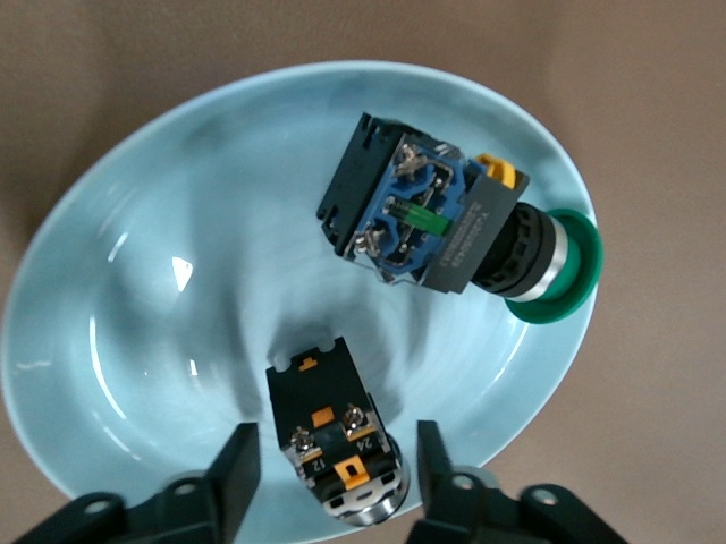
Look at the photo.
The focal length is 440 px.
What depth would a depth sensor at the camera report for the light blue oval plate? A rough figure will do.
13 cm
